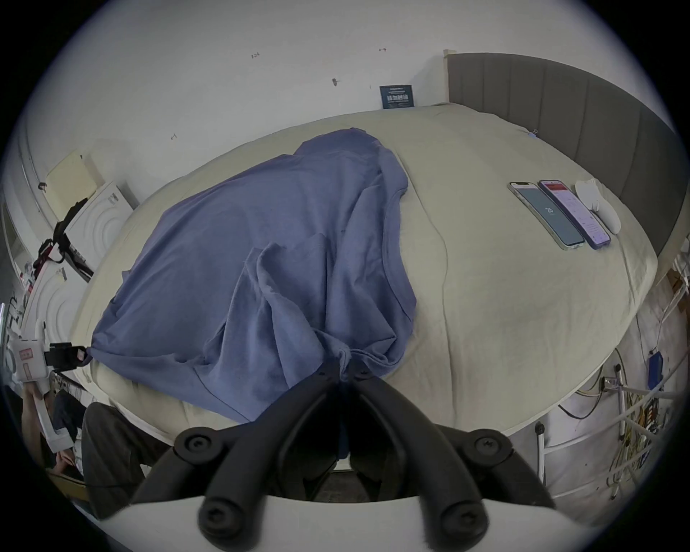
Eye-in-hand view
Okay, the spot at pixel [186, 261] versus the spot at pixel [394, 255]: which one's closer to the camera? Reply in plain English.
Of the spot at pixel [186, 261] and the spot at pixel [394, 255], nearest the camera position is the spot at pixel [394, 255].
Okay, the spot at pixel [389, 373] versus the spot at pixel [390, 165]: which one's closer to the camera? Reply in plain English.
In the depth comparison of the spot at pixel [389, 373] and the spot at pixel [390, 165], the closer one is the spot at pixel [389, 373].
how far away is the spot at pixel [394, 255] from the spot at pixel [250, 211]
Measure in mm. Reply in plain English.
The spot at pixel [250, 211] and the spot at pixel [394, 255] are 246 mm apart.
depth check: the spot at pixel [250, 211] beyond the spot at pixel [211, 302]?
Yes
